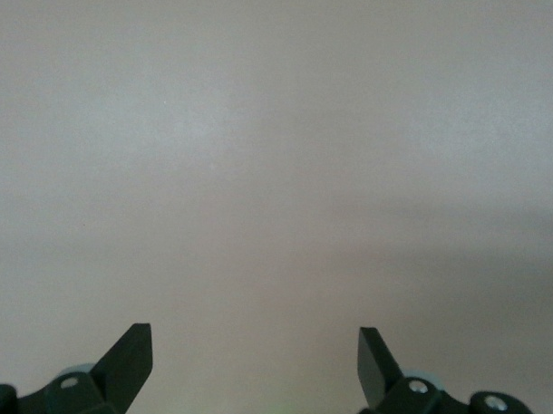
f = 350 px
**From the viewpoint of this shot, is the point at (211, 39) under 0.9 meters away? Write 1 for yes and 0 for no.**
1

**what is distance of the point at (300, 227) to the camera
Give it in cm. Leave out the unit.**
62.6

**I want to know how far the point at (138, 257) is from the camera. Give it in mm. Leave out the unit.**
644

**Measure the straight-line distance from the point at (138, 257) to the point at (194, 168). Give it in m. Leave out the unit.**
0.198

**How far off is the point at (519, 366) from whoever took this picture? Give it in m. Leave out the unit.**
0.639

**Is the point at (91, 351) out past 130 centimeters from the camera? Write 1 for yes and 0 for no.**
0

